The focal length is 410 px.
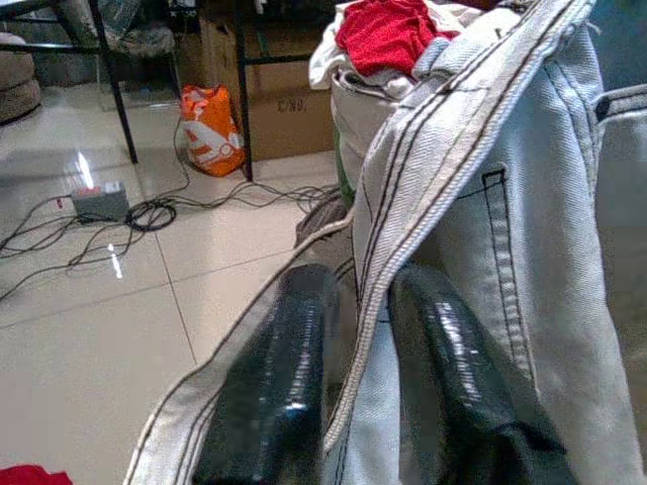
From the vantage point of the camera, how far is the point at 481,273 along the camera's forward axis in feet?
0.365

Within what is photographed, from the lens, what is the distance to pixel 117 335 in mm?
996

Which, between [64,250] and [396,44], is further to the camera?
[64,250]

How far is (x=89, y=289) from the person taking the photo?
3.623 feet

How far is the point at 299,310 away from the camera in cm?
7.3

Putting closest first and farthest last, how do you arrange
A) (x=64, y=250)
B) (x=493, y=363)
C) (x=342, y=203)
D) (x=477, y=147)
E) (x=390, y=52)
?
(x=493, y=363) → (x=477, y=147) → (x=390, y=52) → (x=342, y=203) → (x=64, y=250)

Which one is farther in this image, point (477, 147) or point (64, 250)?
point (64, 250)

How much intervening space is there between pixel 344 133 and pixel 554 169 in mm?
571

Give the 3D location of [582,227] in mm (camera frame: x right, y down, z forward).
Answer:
(66, -4, 104)

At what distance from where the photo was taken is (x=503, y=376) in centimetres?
6.1

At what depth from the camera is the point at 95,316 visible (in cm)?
103.3

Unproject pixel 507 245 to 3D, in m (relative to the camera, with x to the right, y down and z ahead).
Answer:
(0.049, 0.001, 0.110)

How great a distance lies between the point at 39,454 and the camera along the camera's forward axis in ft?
2.574

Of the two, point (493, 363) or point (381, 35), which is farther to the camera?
point (381, 35)

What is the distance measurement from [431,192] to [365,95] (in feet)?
1.617

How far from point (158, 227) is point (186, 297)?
34.1cm

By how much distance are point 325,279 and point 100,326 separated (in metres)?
1.102

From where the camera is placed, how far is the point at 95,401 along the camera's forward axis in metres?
0.866

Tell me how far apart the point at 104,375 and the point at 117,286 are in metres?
0.282

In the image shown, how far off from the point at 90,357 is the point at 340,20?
886 mm

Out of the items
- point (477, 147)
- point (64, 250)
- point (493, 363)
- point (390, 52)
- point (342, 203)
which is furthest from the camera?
point (64, 250)

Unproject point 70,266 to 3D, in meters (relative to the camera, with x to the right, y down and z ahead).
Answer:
(-0.727, 0.069, 1.166)

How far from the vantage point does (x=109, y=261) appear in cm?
119.5
